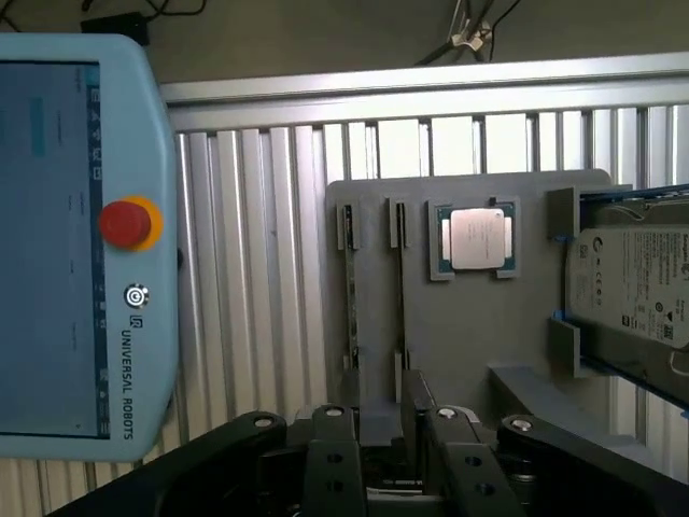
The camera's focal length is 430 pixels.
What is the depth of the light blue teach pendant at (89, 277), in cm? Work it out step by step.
Actual span: about 29.5 cm
Edge pixels: (89, 35), (89, 460)
Span in pixels = 460 - 35 = 425 px
Distance from the camera = focal length * actual span / span in pixels = 430 * 29.5 / 425 = 29.8 cm
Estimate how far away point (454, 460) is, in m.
0.08
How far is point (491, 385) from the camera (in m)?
0.32
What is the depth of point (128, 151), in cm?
28.3
